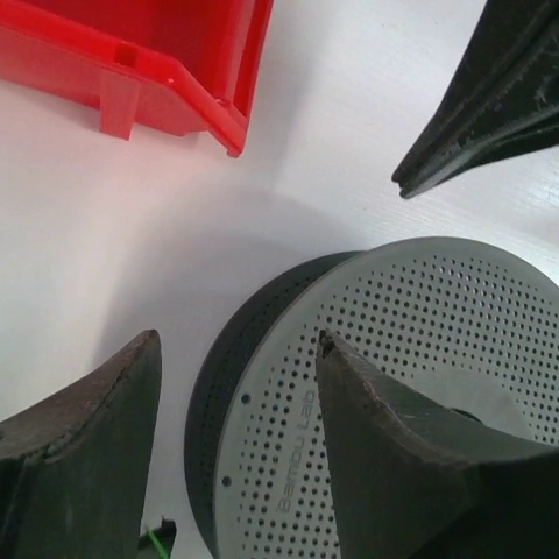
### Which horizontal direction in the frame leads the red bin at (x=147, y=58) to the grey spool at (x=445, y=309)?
right

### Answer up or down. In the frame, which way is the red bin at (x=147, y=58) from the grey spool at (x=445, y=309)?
up

